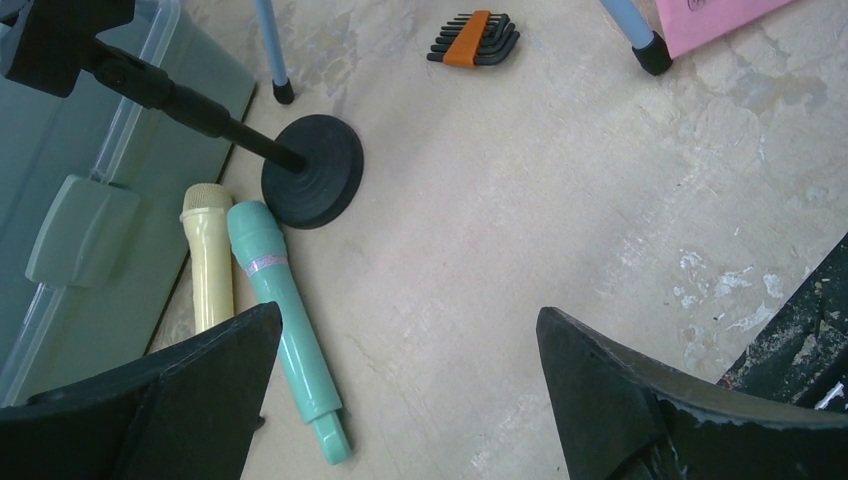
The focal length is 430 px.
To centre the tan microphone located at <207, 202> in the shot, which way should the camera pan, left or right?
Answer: left
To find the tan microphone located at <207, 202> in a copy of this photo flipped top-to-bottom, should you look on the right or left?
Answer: left
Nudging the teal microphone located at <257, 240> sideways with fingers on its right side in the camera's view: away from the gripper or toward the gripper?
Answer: away from the gripper
